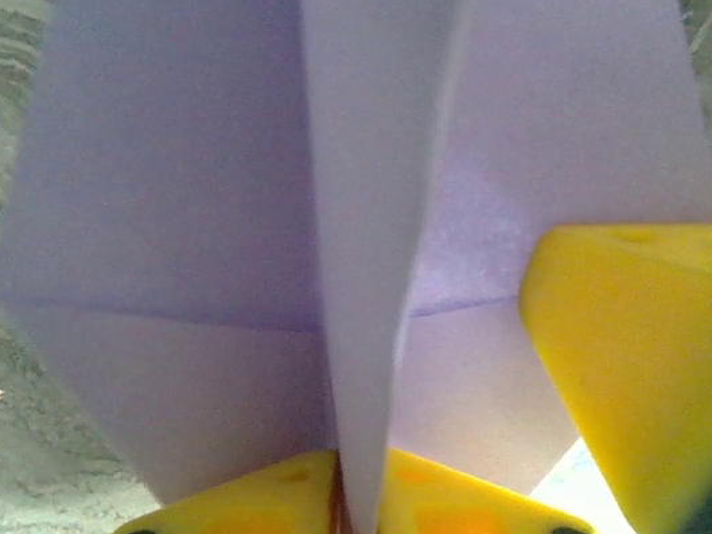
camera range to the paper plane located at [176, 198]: 8.0 cm
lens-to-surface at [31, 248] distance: 7.6 cm
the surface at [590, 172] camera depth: 9.0 cm
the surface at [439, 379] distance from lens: 9.6 cm
